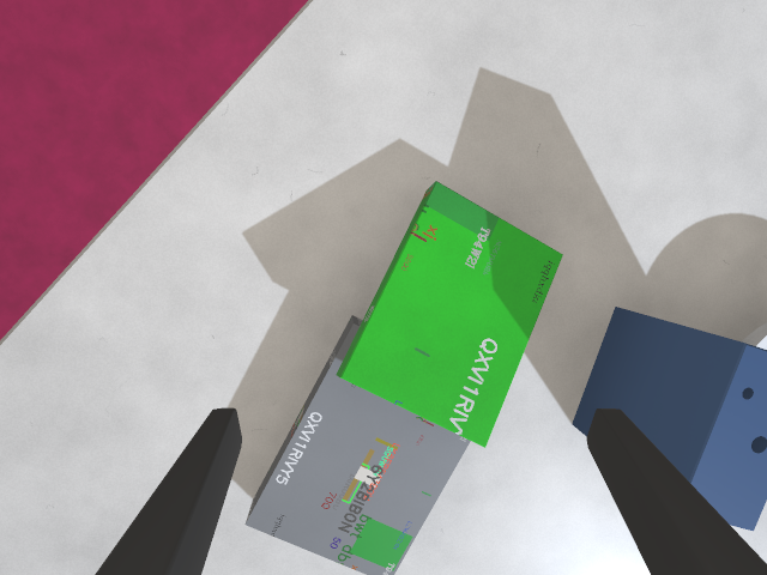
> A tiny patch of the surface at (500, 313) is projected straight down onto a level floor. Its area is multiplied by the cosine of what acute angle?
16°
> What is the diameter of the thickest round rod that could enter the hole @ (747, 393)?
0.4 centimeters
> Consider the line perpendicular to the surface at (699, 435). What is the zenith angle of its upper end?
90°
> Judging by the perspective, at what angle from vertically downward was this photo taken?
10°
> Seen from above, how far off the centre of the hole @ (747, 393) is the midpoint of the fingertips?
11.5 centimeters
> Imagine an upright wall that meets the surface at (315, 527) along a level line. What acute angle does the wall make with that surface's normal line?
0°
